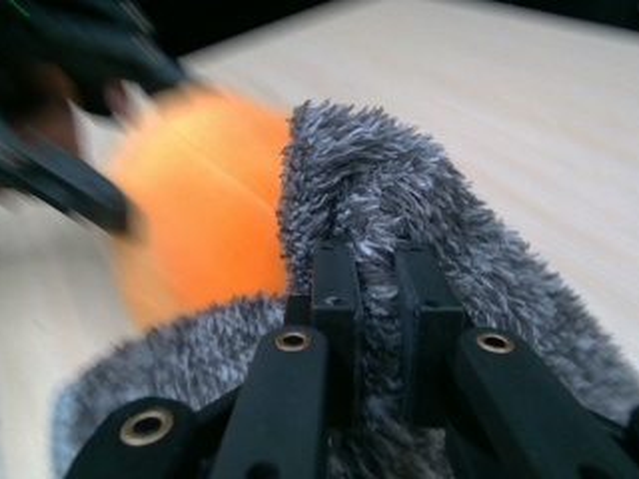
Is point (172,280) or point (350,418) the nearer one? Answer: Point (350,418)
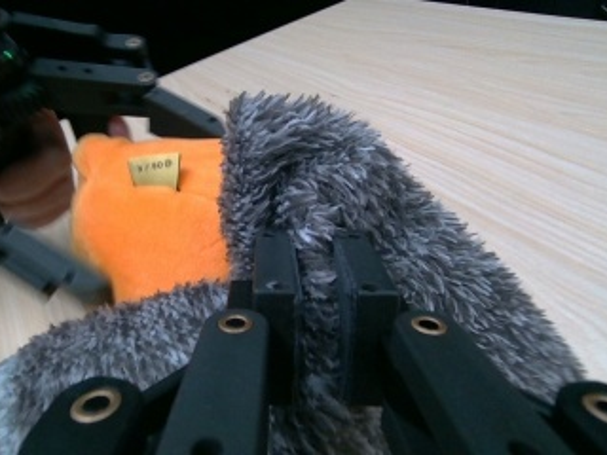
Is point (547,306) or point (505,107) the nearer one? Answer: Point (547,306)
